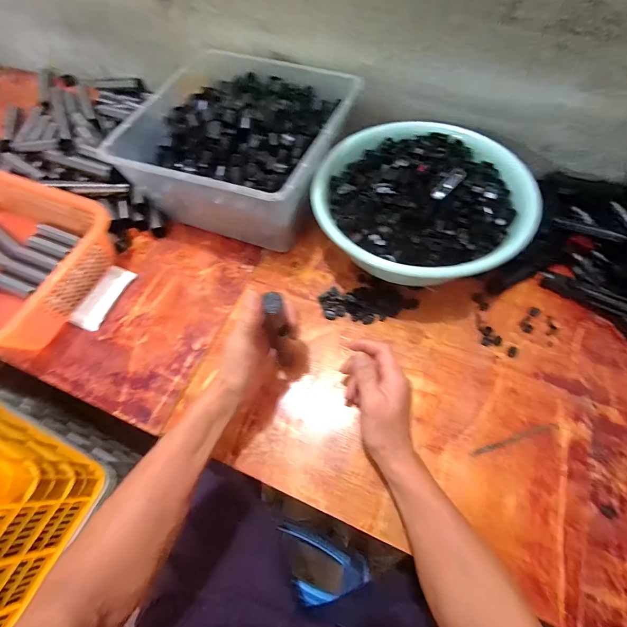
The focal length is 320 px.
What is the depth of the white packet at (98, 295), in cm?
51.6
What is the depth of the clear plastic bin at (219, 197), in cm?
54.9
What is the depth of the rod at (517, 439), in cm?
39.8
